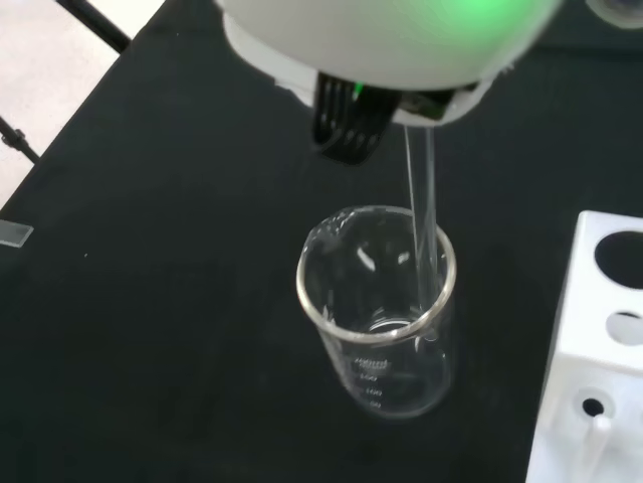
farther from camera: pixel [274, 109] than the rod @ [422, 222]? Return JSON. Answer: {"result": true}
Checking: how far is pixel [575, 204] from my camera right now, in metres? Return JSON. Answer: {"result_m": 0.38}
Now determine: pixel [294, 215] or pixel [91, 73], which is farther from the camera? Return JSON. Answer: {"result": "pixel [91, 73]"}
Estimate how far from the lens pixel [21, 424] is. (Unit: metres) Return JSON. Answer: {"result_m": 0.37}
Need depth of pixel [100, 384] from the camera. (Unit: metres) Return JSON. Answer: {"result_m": 0.37}
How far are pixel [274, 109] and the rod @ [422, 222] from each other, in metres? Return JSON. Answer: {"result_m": 0.26}
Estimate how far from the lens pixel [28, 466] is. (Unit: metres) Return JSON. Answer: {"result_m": 0.35}
